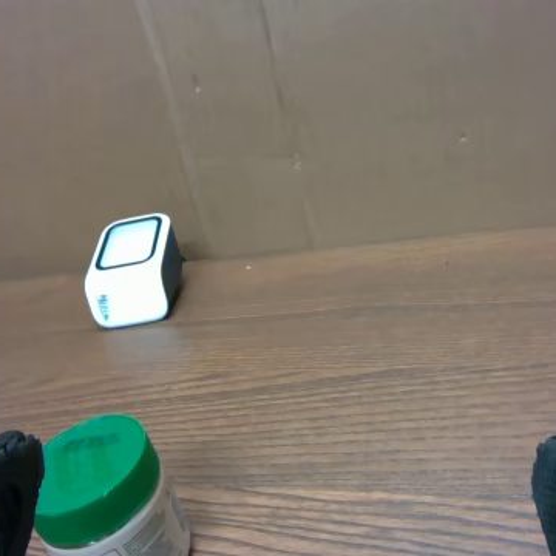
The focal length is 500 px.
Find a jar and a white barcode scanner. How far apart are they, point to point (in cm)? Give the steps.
Jar: at (110, 515), depth: about 23.5 cm
White barcode scanner: at (135, 269), depth: about 55.2 cm
Offset across the image: about 15.0 cm
Depth offset = 55.2 - 23.5 = 31.7 cm
Total distance = sqrt(offset across the image^2 + depth offset^2) = sqrt(15.0^2 + 31.7^2) = 35.1 cm
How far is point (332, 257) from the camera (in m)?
0.63
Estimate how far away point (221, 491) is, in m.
0.33
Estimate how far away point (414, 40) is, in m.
0.53
